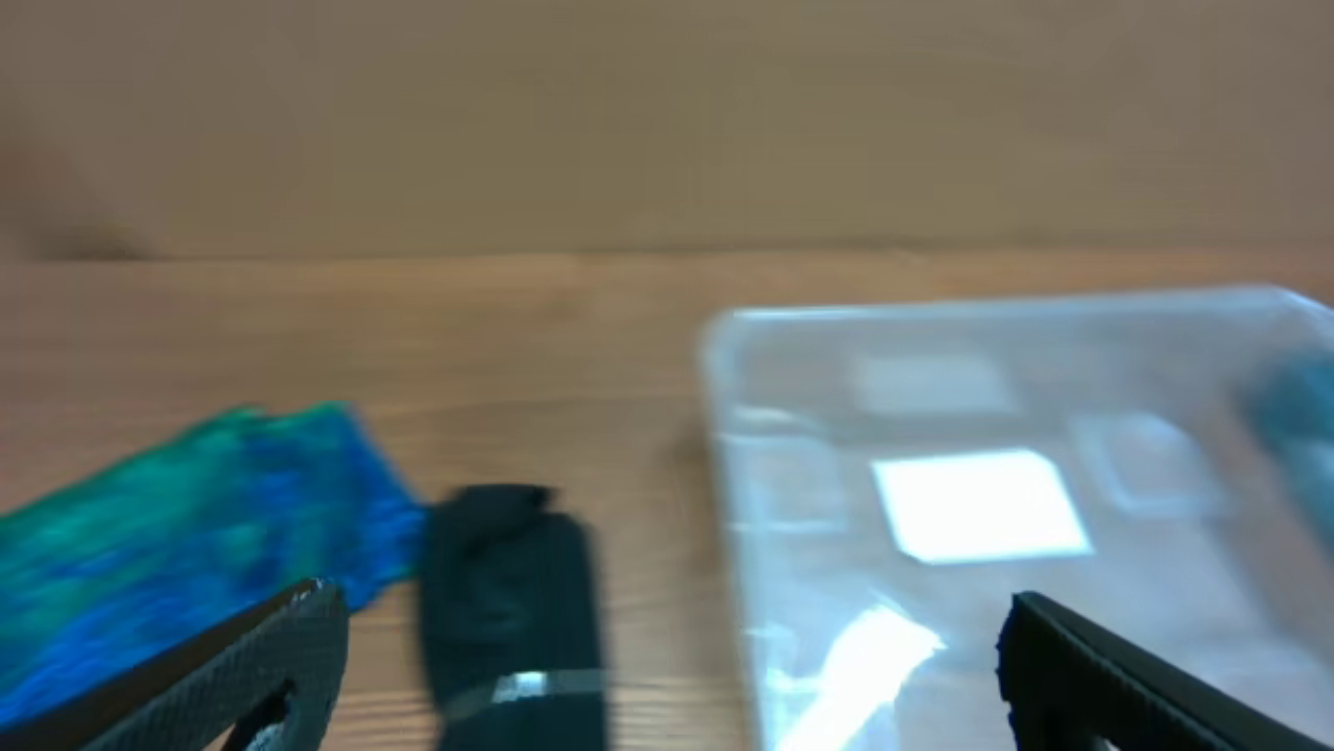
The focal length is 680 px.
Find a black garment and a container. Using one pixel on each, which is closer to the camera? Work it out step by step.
Black garment: at (507, 606), depth ≈ 39.4 cm
Container: at (1068, 447), depth ≈ 50.8 cm
Comparison: 39.4 < 50.8
Closer: black garment
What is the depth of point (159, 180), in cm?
54.6
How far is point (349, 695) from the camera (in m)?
0.401
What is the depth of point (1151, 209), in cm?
62.6
